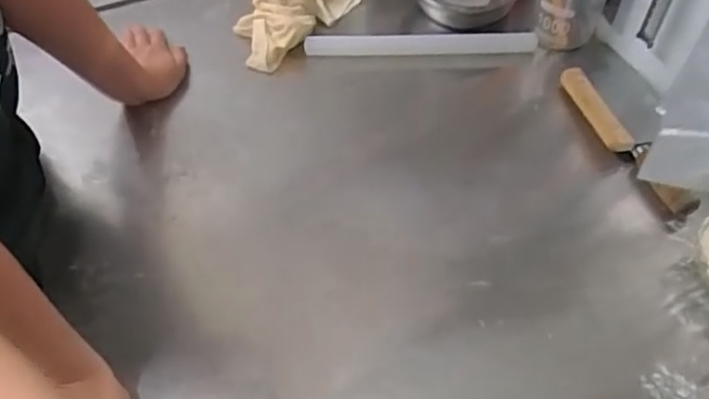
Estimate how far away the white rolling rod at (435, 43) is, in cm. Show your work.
Endpoints: (304, 47), (537, 43)
Real span ≈ 33.4 cm
Span in pixels = sqrt((537 - 304)^2 + (47 - 43)^2) = 233 px
Focal length ≈ 630 px
Depth = focal length * real span / span in pixels = 630 * 33.4 / 233 = 90.3 cm
